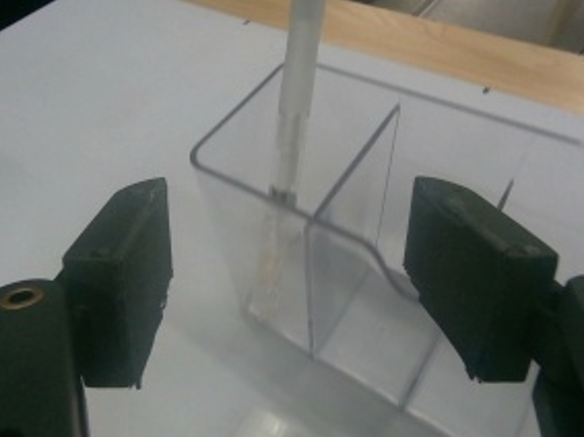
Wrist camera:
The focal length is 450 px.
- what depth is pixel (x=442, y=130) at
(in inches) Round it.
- 6 in.
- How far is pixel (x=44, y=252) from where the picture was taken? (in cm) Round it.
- 24 cm.
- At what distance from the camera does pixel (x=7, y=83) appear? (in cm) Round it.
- 34 cm.
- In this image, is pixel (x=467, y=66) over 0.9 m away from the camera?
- No.
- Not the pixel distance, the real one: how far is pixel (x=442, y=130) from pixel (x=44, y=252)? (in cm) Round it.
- 21 cm.
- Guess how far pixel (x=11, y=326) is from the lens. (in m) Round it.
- 0.06 m.
